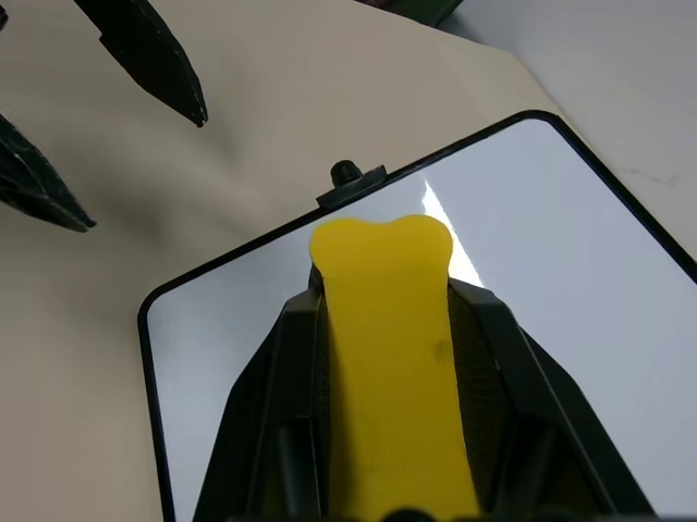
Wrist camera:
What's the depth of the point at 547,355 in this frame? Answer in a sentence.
Relative to the camera, the point at 547,355 sits at a depth of 0.074 meters.
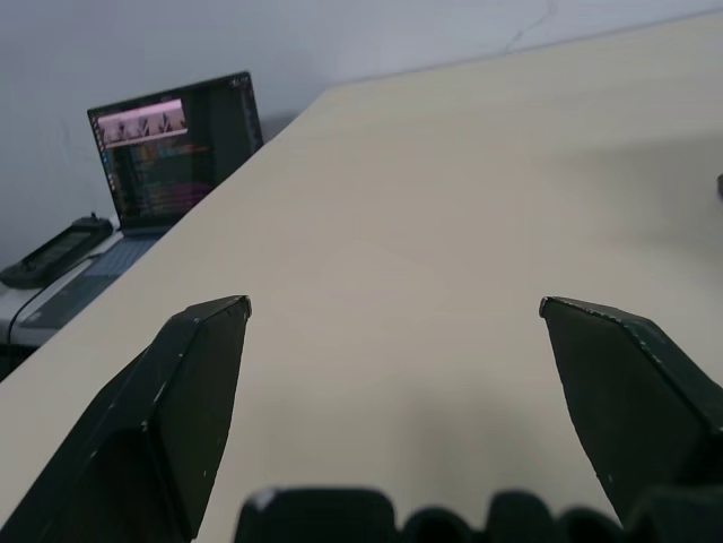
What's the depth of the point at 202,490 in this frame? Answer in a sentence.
Relative to the camera, the point at 202,490 sits at a depth of 0.073 meters.
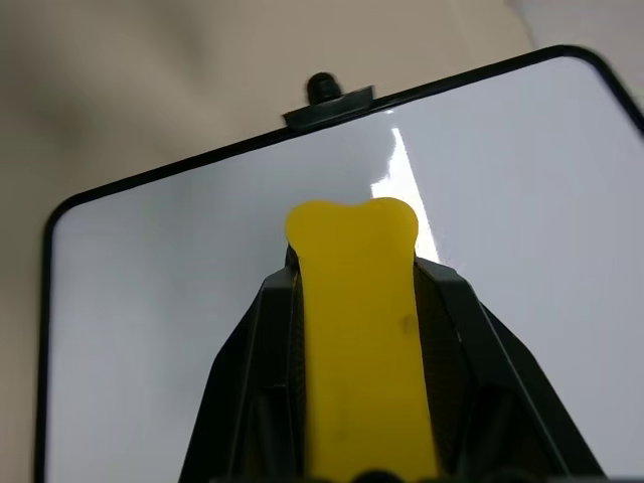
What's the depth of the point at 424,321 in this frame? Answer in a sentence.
Relative to the camera, the point at 424,321 sits at a depth of 0.083 meters.
